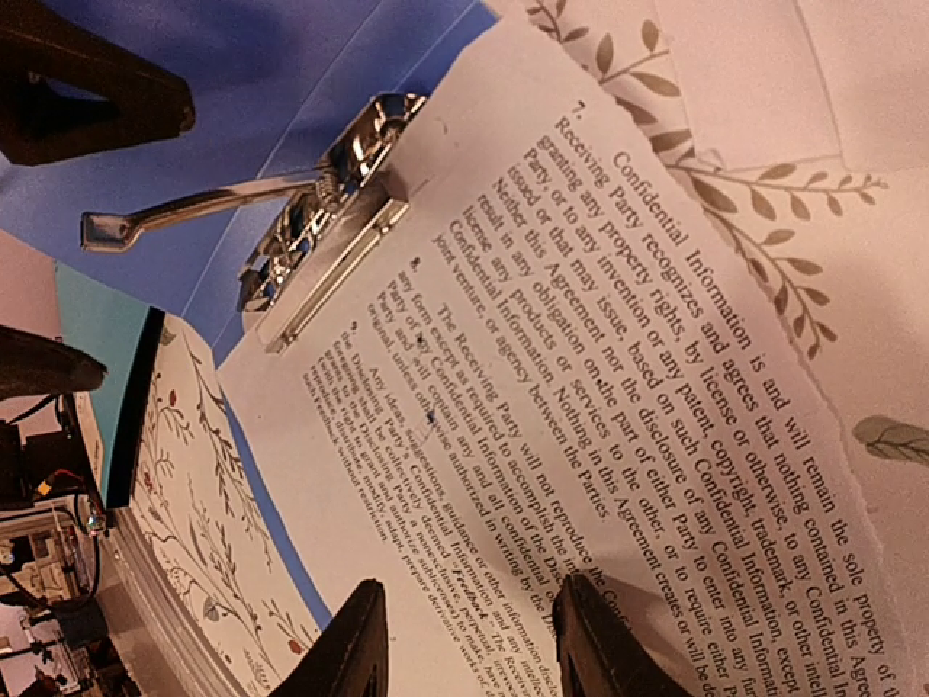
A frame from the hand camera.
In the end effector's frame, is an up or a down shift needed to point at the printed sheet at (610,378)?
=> up
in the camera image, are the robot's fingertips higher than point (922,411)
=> no
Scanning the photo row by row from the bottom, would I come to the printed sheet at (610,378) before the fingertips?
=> no
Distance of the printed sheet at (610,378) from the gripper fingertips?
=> about 5.3 cm
